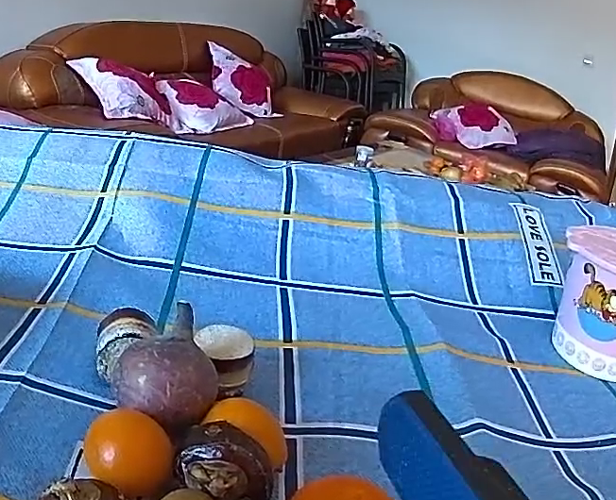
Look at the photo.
I'm trying to tell which is farther from the camera, the spot at (610, 120) or the spot at (361, 492). the spot at (610, 120)
Depth of the spot at (16, 148) from the viewer? approximately 47.9 cm
Along the camera's viewing axis, how much farther is the spot at (317, 7) than the spot at (364, 472)? approximately 376.1 cm
